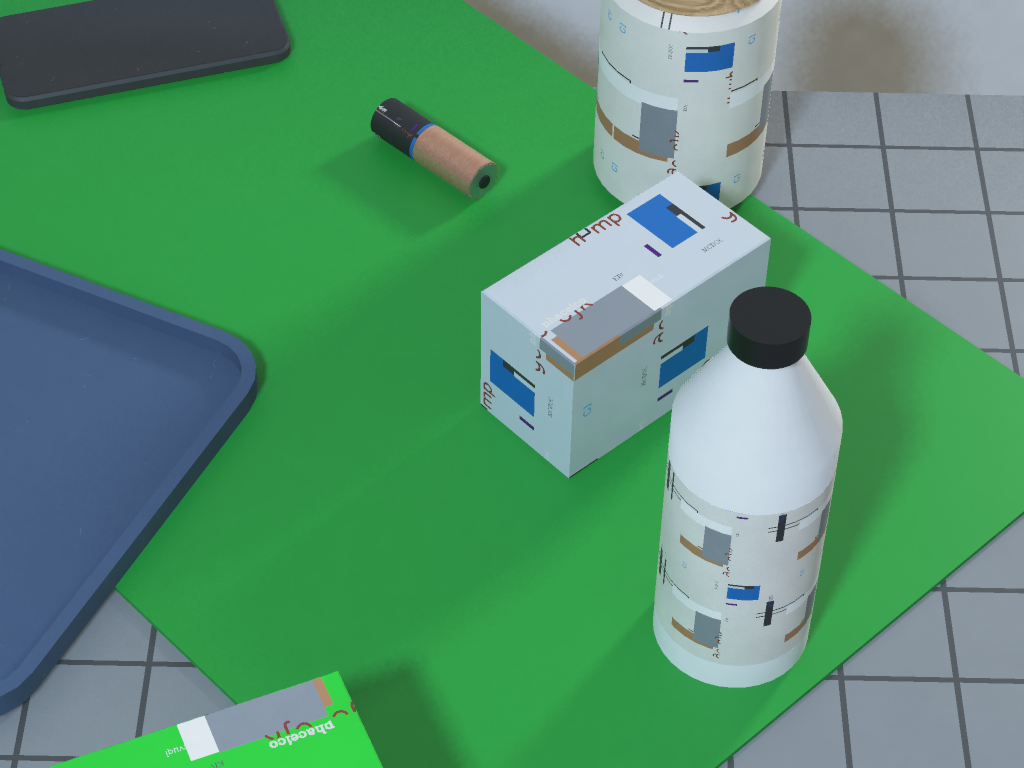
> Of the box @ (615, 321) and the battery @ (434, 148), which has the smaller depth?
the box
> Camera distance of the bottle @ (747, 499)?
90.2 cm
> I'd like the distance from the camera to the surface at (195, 254).
116.1 cm
